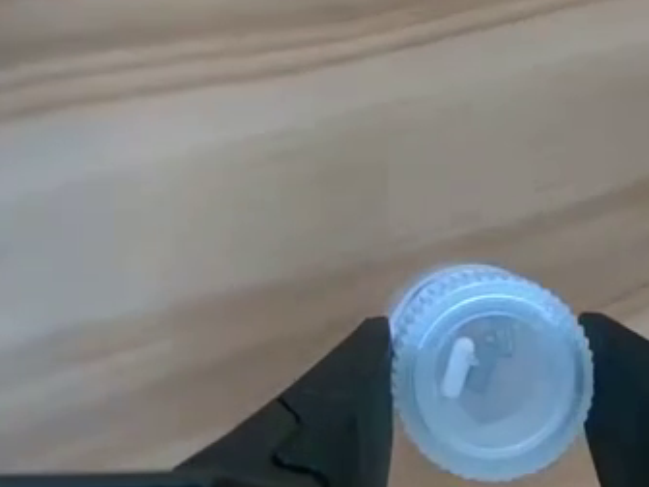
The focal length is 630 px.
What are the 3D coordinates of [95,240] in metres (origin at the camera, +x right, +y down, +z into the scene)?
(-0.056, -0.001, 0.167)

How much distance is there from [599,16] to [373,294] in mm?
97

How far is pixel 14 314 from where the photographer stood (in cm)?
16.9

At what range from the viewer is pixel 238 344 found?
0.168m

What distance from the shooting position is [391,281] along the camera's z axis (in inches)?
6.55

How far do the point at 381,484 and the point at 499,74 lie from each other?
0.114m

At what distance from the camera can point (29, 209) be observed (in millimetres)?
166

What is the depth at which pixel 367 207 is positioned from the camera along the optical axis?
0.165 metres

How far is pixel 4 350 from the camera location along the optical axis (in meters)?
0.169

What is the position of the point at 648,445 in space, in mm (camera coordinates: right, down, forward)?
(39, 25, 71)

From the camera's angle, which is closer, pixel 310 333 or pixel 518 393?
pixel 518 393

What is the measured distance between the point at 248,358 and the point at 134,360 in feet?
0.092

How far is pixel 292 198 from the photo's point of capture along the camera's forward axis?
16.5 centimetres

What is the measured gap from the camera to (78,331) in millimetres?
169

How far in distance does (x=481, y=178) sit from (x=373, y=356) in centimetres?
9.0

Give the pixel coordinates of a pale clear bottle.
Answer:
[489,368]
